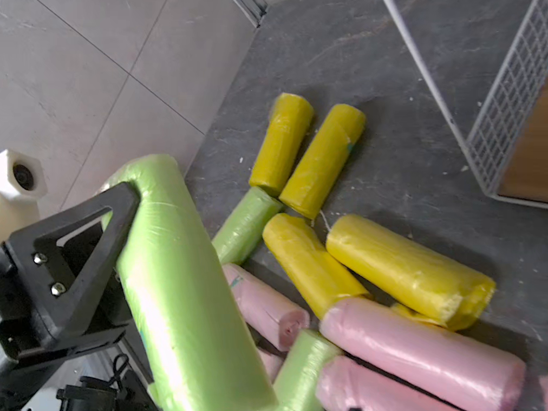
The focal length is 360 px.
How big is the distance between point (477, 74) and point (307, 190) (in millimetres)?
205

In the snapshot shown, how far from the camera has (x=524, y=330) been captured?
1.108 feet

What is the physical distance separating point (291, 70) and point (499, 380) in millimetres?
518

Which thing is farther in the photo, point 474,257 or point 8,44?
point 8,44

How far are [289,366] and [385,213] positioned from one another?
0.190 metres

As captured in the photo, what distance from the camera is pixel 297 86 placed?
0.638 metres

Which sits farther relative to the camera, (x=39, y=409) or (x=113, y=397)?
(x=113, y=397)

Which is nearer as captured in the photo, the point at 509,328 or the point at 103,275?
the point at 103,275

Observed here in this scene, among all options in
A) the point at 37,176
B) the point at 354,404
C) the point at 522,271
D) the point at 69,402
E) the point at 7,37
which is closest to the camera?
the point at 37,176

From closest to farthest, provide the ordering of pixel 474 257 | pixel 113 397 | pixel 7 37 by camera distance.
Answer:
pixel 474 257, pixel 113 397, pixel 7 37

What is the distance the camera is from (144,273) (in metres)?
0.165

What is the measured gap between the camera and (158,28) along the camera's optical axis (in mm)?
724

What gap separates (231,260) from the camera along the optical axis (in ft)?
1.690

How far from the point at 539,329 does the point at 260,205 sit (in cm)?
29.6

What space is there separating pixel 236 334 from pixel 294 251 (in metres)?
0.283

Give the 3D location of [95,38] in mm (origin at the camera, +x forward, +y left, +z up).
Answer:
(642, 338, 296)

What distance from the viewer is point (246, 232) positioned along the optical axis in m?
0.511

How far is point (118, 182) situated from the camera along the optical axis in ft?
0.627

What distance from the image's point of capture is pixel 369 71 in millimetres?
553

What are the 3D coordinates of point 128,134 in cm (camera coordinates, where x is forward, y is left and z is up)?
(71.8, 30.5, 14.0)

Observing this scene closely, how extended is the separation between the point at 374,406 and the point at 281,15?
2.201 ft

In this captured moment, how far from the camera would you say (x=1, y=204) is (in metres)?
0.206

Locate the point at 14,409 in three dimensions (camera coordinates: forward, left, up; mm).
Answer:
(185, 155, -115)
